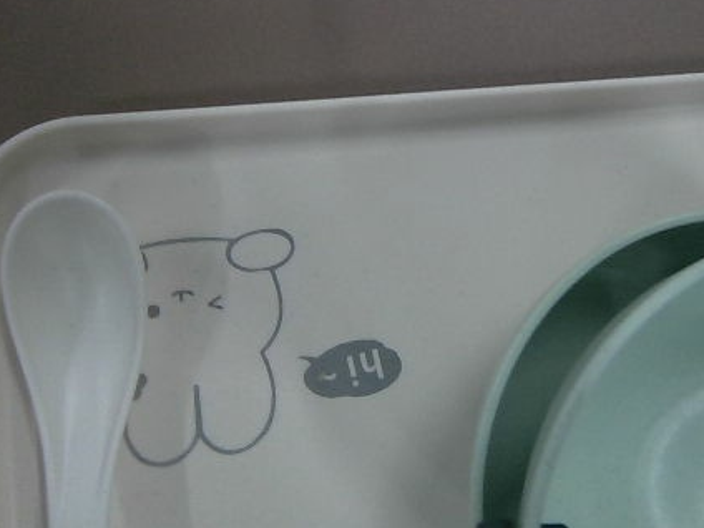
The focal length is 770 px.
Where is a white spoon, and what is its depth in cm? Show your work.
Location: (72, 314)
Opposite edges: (23, 372), (137, 366)
Size in the image = √((137 - 23)² + (372 - 366)²) = 114 px
True size ≈ 2.9 cm
Depth = focal length · true size / size in the image = 770 · 2.9 / 114 = 19.6 cm
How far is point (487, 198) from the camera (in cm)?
24.4
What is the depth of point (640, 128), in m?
0.256
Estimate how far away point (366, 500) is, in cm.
22.7
